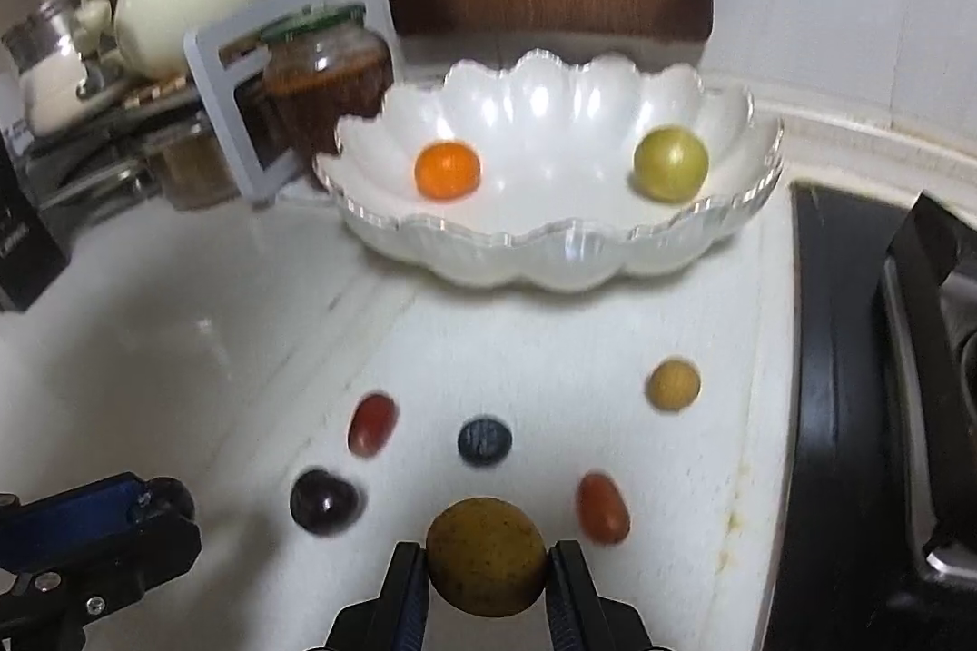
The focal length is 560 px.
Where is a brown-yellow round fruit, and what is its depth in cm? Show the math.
Position in the image: (488, 555)
Edges: (427, 557), (547, 557)
Apparent size = 547 - 427 = 120 px
Actual size ≈ 2.6 cm
Distance from the camera = focal length · actual size / apparent size = 560 · 2.6 / 120 = 12.1 cm
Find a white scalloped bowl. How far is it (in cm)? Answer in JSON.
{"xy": [552, 255], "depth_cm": 23.3}
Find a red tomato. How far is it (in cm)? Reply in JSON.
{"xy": [602, 507], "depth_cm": 19.8}
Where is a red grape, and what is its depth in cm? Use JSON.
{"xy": [372, 425], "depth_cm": 23.9}
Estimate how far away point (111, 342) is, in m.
0.35
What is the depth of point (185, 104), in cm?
36.9
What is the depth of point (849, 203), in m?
0.32
